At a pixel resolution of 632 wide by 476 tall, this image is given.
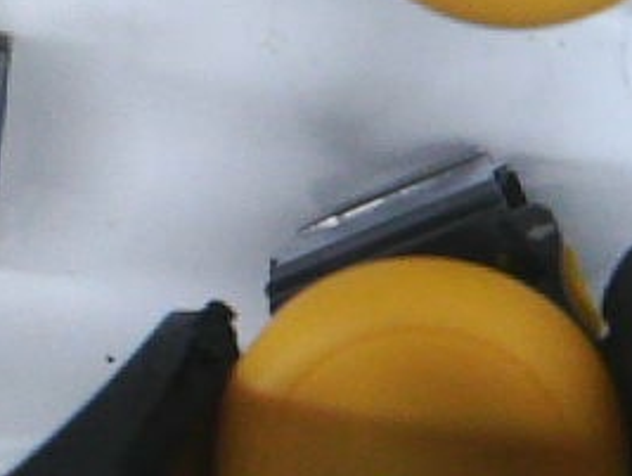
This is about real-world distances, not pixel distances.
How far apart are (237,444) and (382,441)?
14 mm

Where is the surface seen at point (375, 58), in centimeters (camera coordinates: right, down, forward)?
(0.9, -2.8, 17.9)

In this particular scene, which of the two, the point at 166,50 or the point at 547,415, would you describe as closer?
the point at 547,415

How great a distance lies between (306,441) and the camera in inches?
4.39

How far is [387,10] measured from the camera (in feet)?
0.582

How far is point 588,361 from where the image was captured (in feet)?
0.366

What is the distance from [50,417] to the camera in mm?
196

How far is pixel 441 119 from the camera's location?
18.0cm

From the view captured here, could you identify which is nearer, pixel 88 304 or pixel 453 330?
pixel 453 330

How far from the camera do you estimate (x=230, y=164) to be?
0.185 metres

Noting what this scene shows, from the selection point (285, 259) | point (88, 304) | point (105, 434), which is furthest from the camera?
point (88, 304)

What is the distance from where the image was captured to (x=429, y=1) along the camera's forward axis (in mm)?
106

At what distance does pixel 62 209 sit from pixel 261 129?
0.034 m

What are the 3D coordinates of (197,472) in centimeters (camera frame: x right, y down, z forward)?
(-1.1, 2.1, 11.1)

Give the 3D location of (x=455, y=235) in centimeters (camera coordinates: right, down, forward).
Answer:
(1.8, 0.0, 14.9)

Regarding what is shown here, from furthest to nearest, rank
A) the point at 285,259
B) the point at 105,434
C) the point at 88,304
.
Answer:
the point at 88,304
the point at 285,259
the point at 105,434

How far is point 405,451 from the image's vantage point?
0.110 meters

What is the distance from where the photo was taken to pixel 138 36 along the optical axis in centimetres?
18.2

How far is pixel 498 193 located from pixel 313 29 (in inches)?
1.64

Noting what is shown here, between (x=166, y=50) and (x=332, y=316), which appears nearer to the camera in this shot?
(x=332, y=316)

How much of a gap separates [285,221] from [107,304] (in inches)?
1.24
